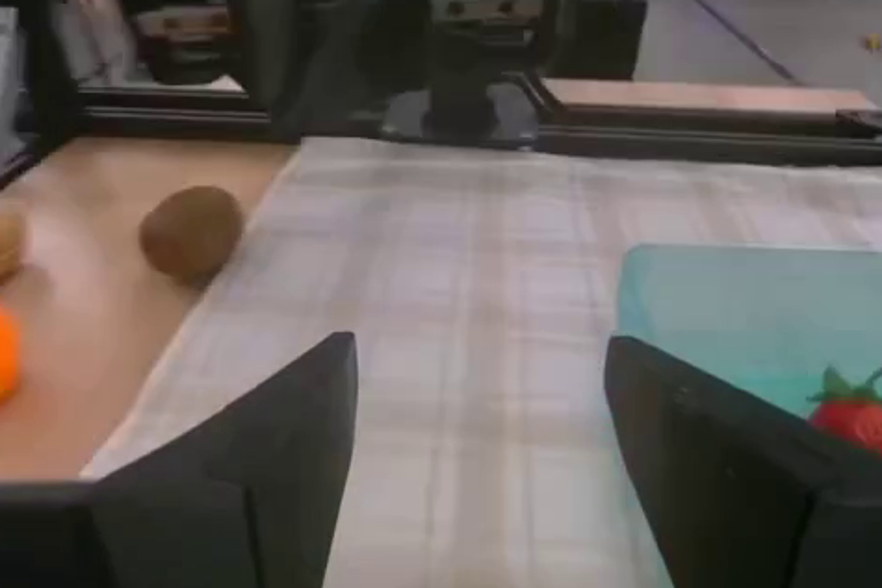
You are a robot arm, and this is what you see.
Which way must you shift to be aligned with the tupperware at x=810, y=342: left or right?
Right.

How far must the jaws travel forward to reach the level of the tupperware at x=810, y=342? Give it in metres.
0.161 m.

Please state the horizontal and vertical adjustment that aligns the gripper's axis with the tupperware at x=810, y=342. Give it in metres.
Right 0.178 m; down 0.075 m.

